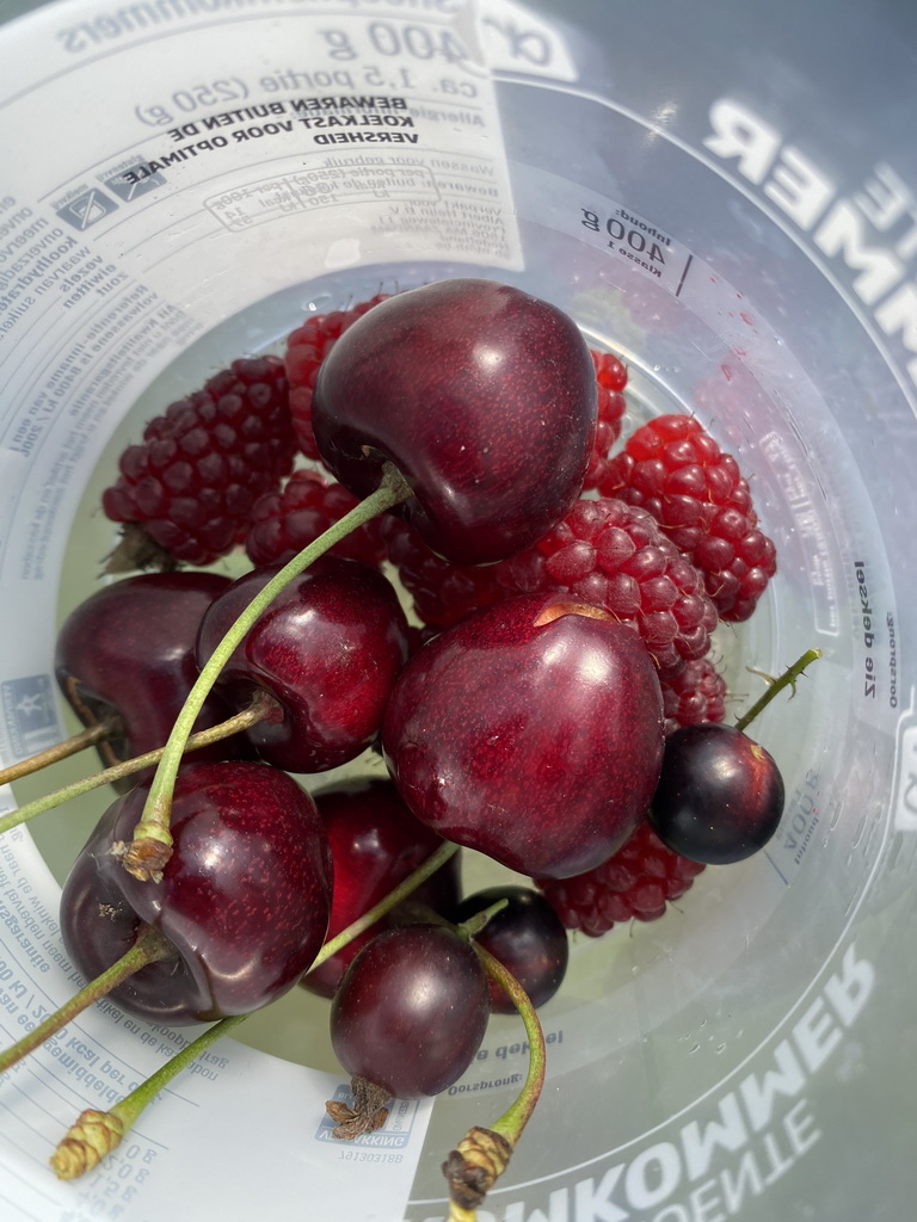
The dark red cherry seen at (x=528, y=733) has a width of 2.4 centimetres.
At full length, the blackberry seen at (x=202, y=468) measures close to 2.9 centimetres.
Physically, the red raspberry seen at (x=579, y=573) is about 3.1 centimetres in length.
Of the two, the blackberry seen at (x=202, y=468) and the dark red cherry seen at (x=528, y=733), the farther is the blackberry.
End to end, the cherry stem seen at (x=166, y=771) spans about 4.0 centimetres.
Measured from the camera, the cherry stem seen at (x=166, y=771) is 9.8 centimetres away.
